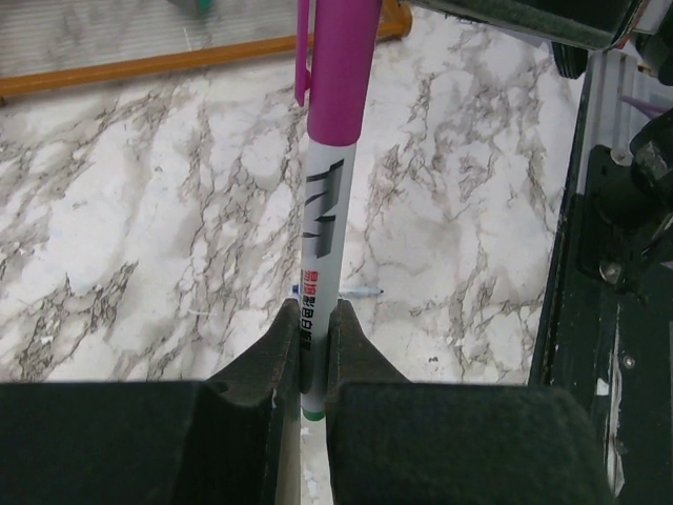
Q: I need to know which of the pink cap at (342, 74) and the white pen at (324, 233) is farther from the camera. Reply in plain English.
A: Farther: the white pen
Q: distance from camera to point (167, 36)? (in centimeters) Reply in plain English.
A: It's about 49.3 cm away.
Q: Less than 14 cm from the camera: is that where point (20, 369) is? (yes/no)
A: No.
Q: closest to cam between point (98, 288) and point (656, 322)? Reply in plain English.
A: Point (98, 288) is in front.
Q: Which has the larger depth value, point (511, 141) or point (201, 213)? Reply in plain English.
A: Point (511, 141) is more distant.
